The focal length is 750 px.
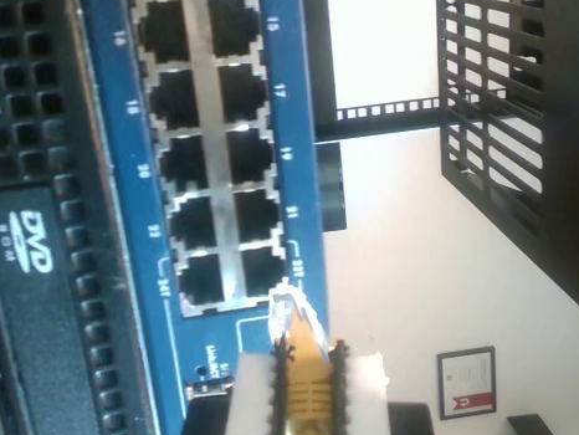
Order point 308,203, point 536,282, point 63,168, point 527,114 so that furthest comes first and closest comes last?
point 536,282, point 527,114, point 308,203, point 63,168

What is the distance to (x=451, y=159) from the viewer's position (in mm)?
590

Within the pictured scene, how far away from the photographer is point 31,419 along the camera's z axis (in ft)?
0.564

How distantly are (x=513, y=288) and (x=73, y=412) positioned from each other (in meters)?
3.010

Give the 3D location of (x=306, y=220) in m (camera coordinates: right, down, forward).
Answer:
(0.004, 0.001, 0.175)

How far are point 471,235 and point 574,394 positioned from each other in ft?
2.698

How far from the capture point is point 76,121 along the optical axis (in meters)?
0.151

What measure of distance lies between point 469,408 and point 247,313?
316.8 cm

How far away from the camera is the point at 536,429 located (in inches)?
123.06

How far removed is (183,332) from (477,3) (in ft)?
1.224

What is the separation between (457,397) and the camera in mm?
3148

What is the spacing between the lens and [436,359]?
122.28 inches

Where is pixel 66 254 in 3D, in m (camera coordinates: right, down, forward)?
(-0.046, 0.008, 0.160)

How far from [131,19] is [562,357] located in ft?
10.517

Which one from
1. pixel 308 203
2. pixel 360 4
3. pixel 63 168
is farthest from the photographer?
pixel 360 4

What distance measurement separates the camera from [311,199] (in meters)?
0.174

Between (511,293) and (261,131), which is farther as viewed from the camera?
(511,293)

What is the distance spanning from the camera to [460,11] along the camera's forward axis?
523 millimetres

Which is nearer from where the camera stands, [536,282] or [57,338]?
[57,338]

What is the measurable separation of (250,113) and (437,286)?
2947 mm

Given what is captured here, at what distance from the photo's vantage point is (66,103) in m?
0.149

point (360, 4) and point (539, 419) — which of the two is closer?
point (360, 4)

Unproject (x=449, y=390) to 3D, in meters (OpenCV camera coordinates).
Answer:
(0.664, 0.720, 3.143)
